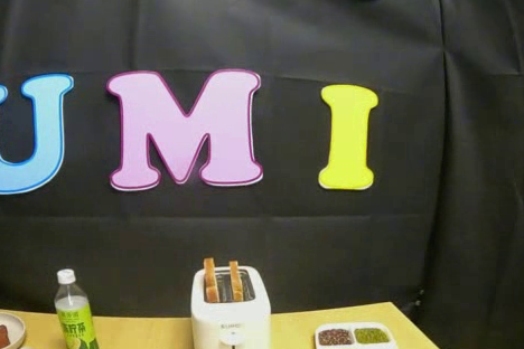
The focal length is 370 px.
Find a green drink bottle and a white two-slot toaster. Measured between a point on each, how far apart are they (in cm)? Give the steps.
Green drink bottle: pixel (72, 303), depth ≈ 56.2 cm
White two-slot toaster: pixel (226, 323), depth ≈ 51.0 cm
Gap in the image plane ≈ 25.6 cm
Depth gap = 56.2 − 51.0 = 5.2 cm
Straight-line distance = √(gap in the image plane² + depth gap²) = √(25.6² + 5.2²) = 26.1 cm
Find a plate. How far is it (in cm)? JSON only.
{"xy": [2, 318], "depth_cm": 69.8}
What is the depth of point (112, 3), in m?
0.696
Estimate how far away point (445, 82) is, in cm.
85.1
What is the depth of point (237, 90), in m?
0.786
